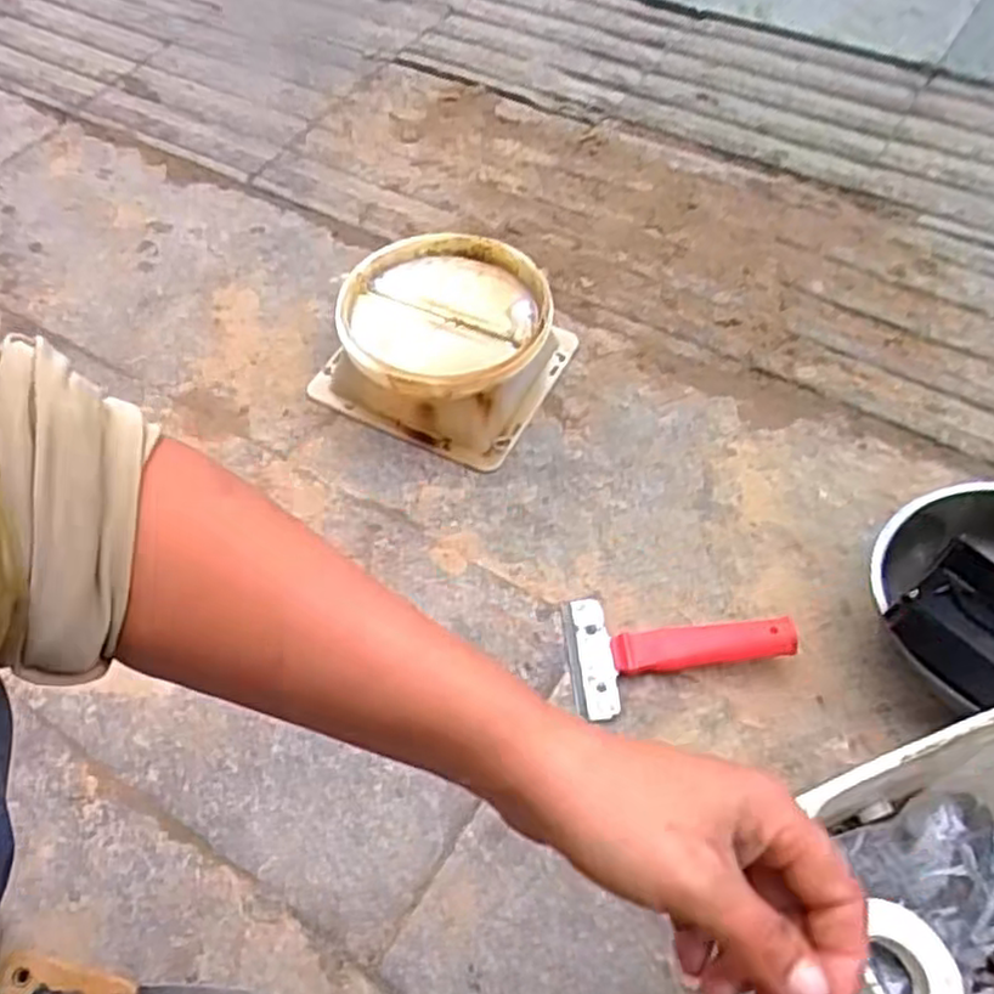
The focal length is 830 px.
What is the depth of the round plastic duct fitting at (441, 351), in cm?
77.0
